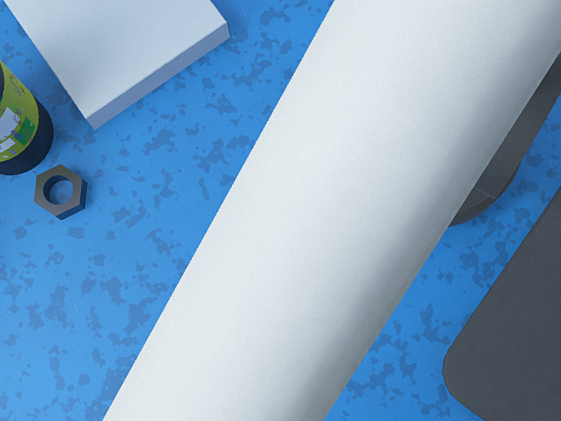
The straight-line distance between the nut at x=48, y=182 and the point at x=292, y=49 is 197mm.
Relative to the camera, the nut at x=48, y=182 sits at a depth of 685mm.
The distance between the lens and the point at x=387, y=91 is 287mm.
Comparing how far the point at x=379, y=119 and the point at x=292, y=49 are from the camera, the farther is the point at x=292, y=49.
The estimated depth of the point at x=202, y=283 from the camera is 324mm.
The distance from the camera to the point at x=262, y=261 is 308mm.
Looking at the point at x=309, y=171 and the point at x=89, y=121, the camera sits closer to the point at x=309, y=171.
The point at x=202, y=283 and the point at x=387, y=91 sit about 89mm from each other.
